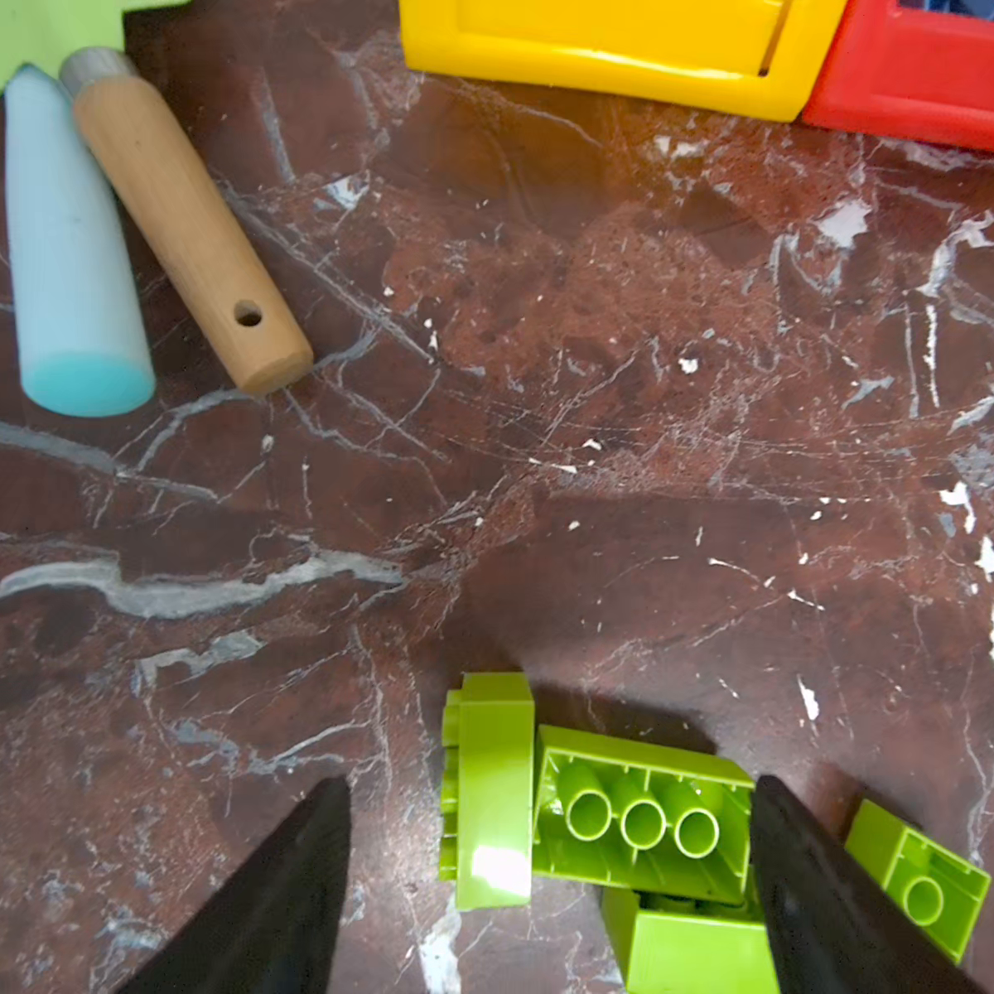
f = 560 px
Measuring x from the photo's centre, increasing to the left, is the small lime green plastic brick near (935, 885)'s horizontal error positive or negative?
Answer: Negative
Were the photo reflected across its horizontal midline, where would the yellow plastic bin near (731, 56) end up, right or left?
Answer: Right
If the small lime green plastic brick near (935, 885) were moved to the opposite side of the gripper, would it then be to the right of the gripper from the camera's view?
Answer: No
